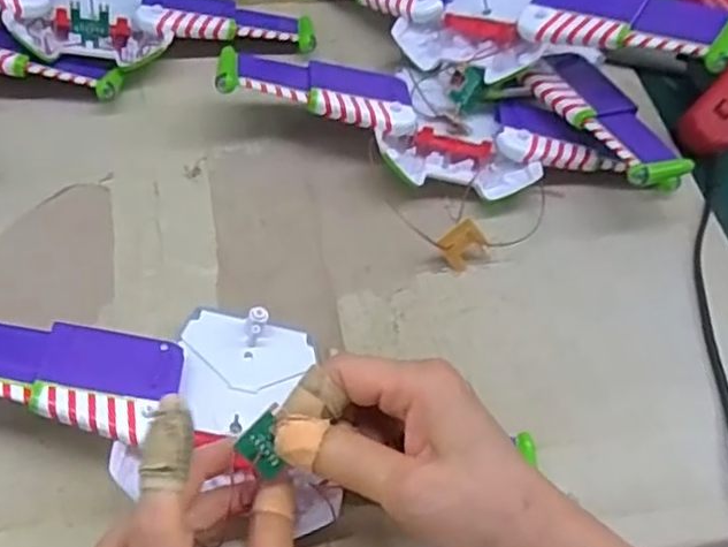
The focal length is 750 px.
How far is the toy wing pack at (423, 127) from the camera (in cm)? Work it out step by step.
Endpoints: (218, 90), (628, 96)
Real size ≈ 26.2 cm
Size in the image = sqrt((628 - 218)^2 + (96 - 90)^2) = 410 px
Depth = focal length * real size / size in the image = 750 * 26.2 / 410 = 47.9 cm
